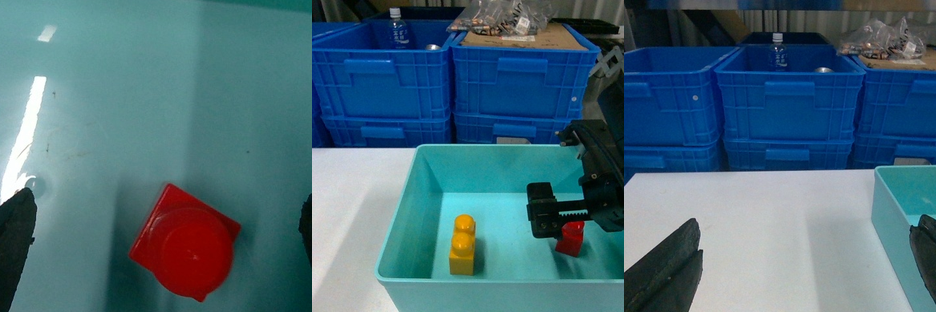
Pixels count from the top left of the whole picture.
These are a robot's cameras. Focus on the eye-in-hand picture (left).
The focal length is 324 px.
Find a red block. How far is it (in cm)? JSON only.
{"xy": [184, 253], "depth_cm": 10.0}
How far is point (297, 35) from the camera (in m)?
0.165
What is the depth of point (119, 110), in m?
0.165
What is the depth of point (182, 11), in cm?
16.9
